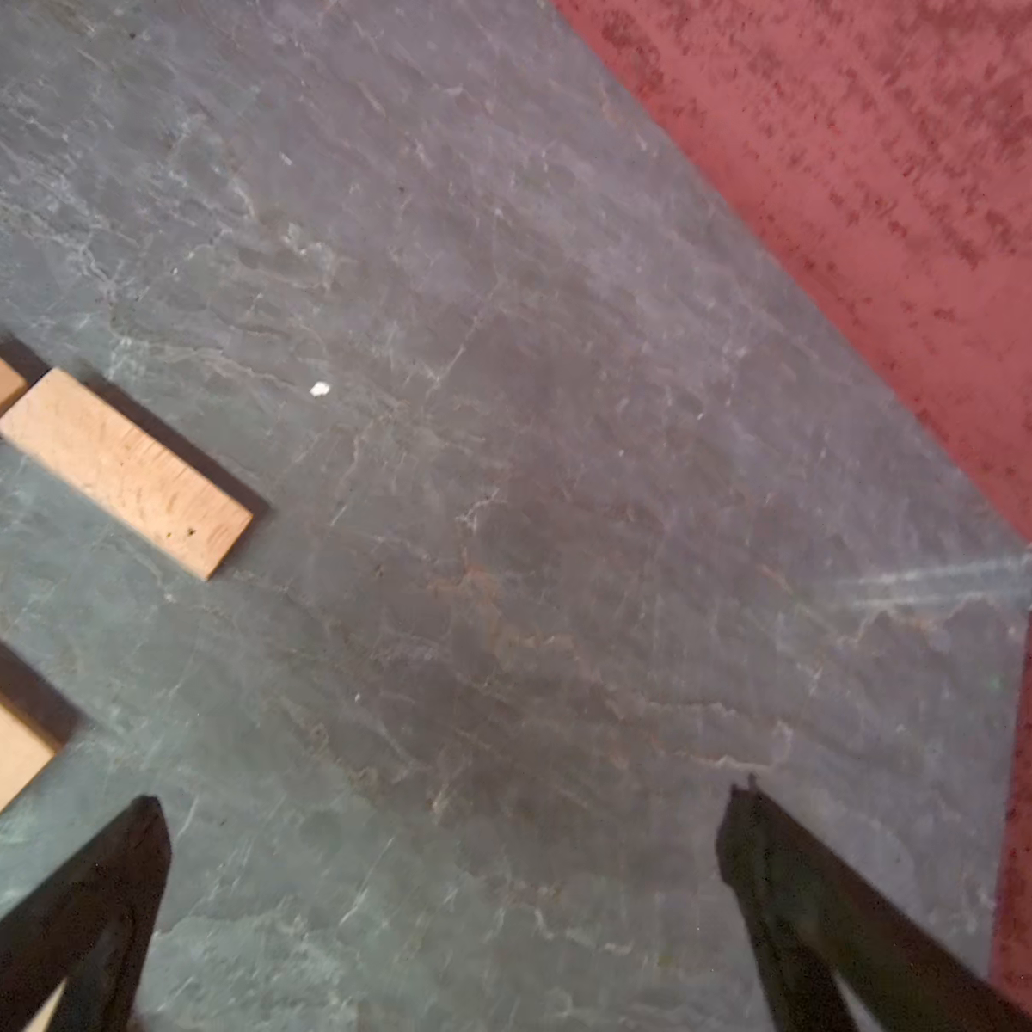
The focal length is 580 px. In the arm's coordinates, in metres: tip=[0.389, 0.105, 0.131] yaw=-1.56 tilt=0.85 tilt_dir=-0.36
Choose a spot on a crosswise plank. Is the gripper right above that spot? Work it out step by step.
Crosswise plank: pixel (65, 427)
Where the gripper would land: (313, 767)
Error right in the image ~ -0.088 m
Error up in the image ~ 0.096 m
Image right, in the arm's axes = (cos(yaw), sin(yaw)) = (cos(-1.56), sin(-1.56)) = (0.011, -1.000)
Image up, in the arm's axes = (-sin(yaw), cos(yaw)) = (1.000, 0.011)
Move = error right * image right + error up * image up = -0.088 * (0.011, -1.000) + 0.096 * (1.000, 0.011) = (0.095, 0.089) m
Target = tip + move = (0.389, 0.105) + (0.095, 0.089) = (0.484, 0.194) m
Distance to move = sqrt(0.095**2 + 0.089**2) = 0.130 m
Lined up (within 0.02 m)? 0.130 >= 0.02, so no
